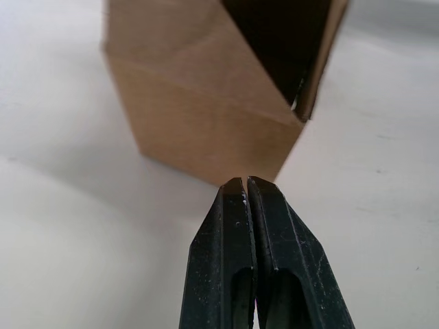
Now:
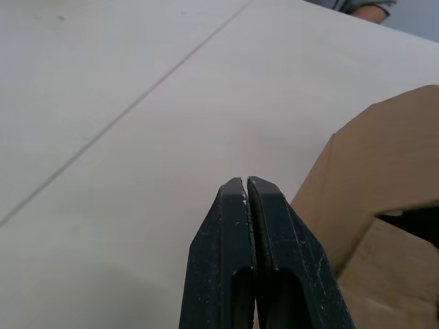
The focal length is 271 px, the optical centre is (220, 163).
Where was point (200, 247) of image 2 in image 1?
on the gripper
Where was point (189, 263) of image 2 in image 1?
on the gripper
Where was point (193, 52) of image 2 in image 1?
out of view
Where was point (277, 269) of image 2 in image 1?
on the gripper
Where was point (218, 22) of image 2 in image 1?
out of view
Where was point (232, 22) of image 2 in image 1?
out of view
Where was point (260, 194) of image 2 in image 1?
on the gripper
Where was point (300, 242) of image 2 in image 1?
on the gripper
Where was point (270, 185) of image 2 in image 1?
on the gripper
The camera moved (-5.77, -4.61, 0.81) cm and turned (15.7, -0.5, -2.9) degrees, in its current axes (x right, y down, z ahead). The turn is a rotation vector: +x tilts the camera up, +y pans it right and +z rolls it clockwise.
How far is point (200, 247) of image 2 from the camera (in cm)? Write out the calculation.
Same point in image 1: it moves with the camera, so can't triangulate
Depth by eye ≈ 6.4 cm
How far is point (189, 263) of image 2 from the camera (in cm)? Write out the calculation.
Same point in image 1: it moves with the camera, so can't triangulate
Depth by eye ≈ 6.1 cm
